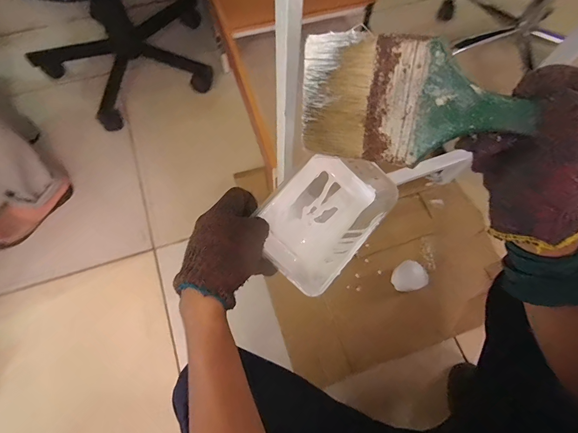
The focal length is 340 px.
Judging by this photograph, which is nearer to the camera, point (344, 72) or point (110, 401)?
point (344, 72)

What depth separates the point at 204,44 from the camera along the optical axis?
1.134m

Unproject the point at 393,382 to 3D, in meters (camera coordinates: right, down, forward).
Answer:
(0.223, 0.355, 0.739)

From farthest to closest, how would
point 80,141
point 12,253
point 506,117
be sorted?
point 80,141 → point 12,253 → point 506,117

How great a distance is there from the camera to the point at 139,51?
991 millimetres

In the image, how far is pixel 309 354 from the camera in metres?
0.757

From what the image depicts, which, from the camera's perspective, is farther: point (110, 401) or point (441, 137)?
point (110, 401)

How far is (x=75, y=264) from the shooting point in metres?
1.094

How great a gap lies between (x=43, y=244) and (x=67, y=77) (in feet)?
1.701

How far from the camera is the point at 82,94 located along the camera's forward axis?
1060 millimetres

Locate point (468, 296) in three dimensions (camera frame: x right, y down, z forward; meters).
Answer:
(0.420, 0.189, 0.813)

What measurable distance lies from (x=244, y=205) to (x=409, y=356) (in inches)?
23.93

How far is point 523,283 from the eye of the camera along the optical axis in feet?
1.041

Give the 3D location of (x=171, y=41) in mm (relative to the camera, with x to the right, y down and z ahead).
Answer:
(-382, -570, 1107)

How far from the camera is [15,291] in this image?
0.794m

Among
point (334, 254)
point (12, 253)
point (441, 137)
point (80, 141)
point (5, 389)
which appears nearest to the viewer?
point (441, 137)

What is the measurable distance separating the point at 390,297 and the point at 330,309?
150mm

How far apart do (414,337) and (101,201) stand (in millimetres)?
1054

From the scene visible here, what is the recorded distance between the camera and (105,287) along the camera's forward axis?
0.833 meters

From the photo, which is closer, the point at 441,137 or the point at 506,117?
the point at 506,117

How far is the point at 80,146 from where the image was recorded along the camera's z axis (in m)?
1.102

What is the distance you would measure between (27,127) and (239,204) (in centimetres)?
84.3

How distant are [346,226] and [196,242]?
19.6cm
